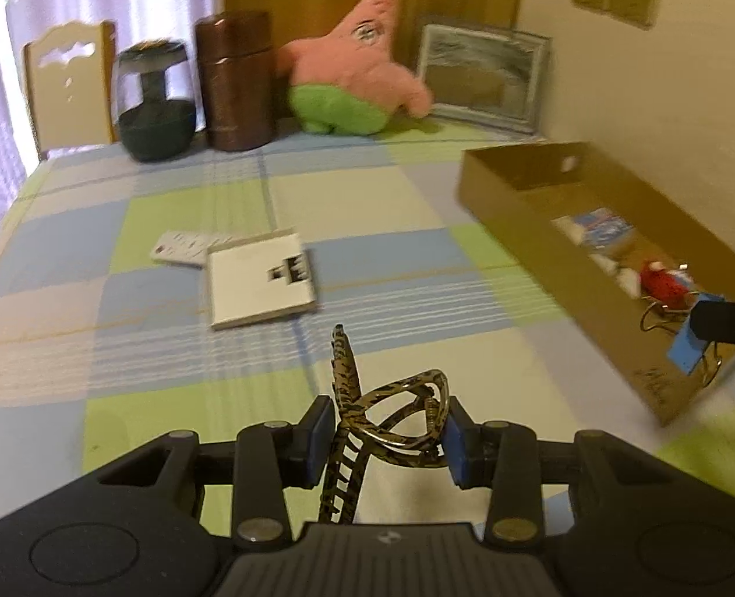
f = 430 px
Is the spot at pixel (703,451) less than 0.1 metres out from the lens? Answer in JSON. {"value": false}
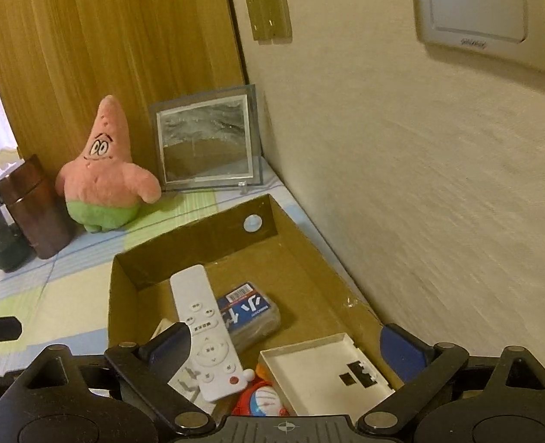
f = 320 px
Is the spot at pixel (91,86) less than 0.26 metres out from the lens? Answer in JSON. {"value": false}
